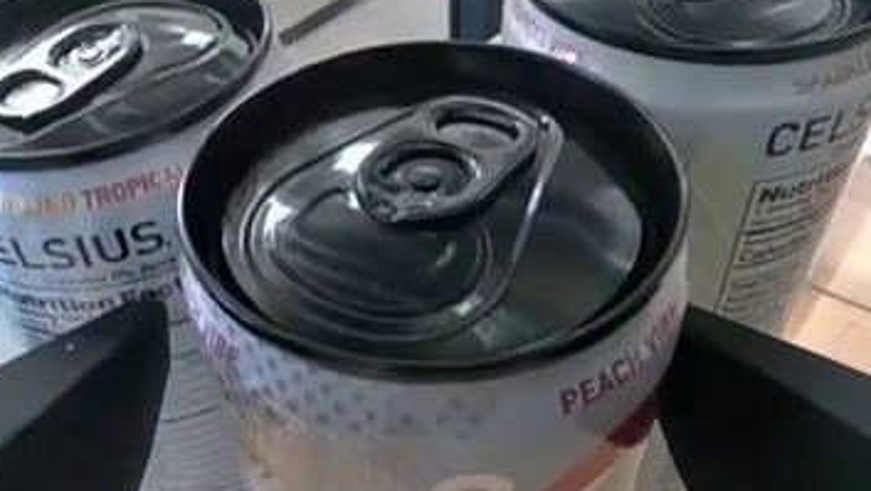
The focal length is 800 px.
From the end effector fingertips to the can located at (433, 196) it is 2.9 cm.
